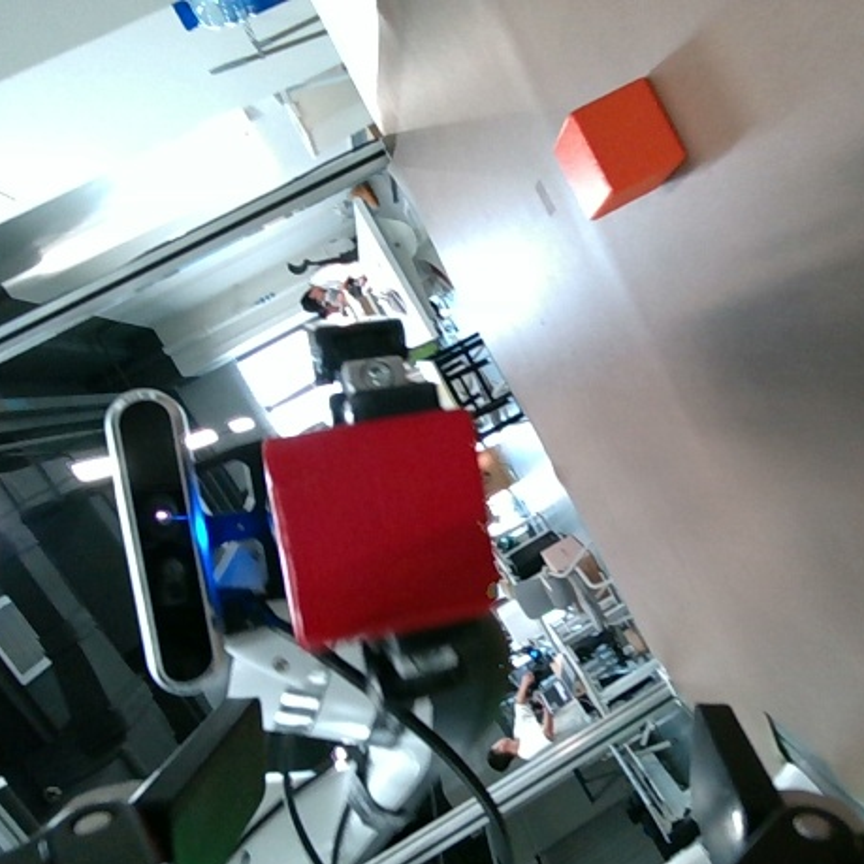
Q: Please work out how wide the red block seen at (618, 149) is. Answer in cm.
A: 6cm
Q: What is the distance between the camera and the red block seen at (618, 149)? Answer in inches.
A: 15in
